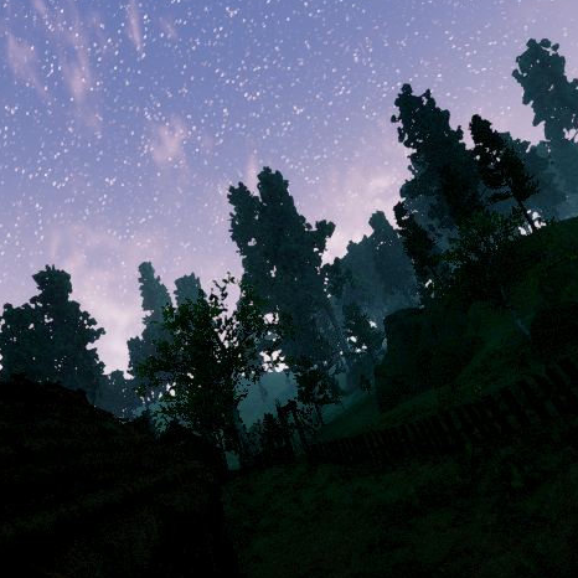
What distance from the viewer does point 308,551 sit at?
13.3 metres

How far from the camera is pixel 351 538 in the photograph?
12.5 m

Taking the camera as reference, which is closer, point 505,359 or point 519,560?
point 519,560

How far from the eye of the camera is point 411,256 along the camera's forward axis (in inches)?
2455

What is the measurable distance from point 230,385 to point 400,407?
19966 mm

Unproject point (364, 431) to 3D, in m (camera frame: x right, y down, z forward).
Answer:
(6.19, 11.83, 32.76)

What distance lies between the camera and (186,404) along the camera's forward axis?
174 ft

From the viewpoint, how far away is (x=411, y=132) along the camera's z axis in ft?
252

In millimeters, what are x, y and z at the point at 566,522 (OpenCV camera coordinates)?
(5298, 4491, 7648)

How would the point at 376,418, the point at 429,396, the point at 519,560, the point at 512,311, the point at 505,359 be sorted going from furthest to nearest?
1. the point at 376,418
2. the point at 429,396
3. the point at 505,359
4. the point at 512,311
5. the point at 519,560

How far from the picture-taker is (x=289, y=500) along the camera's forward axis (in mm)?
18911

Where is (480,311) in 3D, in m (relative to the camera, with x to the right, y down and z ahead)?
(22.05, 2.74, 46.74)

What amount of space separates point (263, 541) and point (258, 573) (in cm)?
241

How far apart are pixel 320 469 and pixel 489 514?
12274 millimetres

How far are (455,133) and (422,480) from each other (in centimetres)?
7494

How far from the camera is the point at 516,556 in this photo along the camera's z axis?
805cm

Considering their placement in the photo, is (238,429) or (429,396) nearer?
(238,429)

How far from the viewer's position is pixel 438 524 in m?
10.6

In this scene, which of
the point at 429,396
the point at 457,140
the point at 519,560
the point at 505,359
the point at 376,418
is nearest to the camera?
the point at 519,560

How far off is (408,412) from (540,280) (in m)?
19.8

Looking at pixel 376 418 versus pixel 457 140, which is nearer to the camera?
pixel 376 418

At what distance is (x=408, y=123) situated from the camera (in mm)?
78617

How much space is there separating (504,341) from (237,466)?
57379 mm
